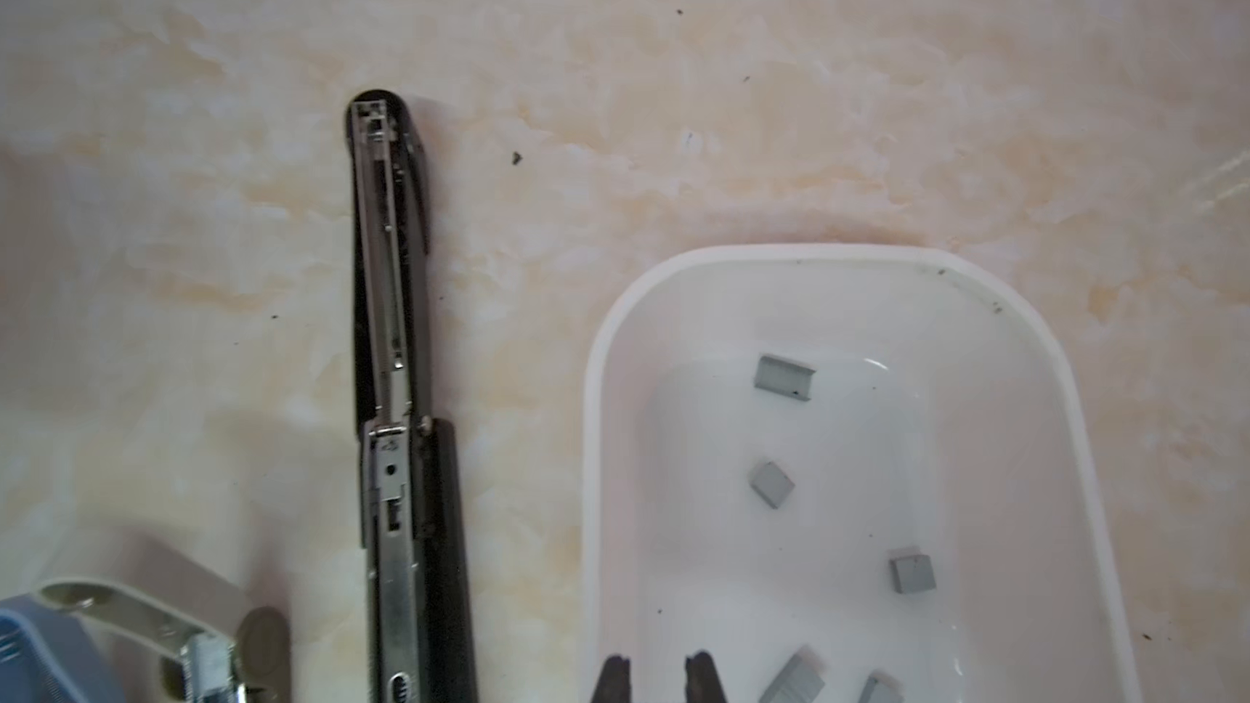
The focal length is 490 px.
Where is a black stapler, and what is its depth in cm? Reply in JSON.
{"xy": [394, 542], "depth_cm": 17.5}
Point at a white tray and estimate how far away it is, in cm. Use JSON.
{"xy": [790, 252], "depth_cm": 16.7}
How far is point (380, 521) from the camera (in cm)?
17.6
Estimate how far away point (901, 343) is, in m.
0.20
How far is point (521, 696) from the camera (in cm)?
19.1
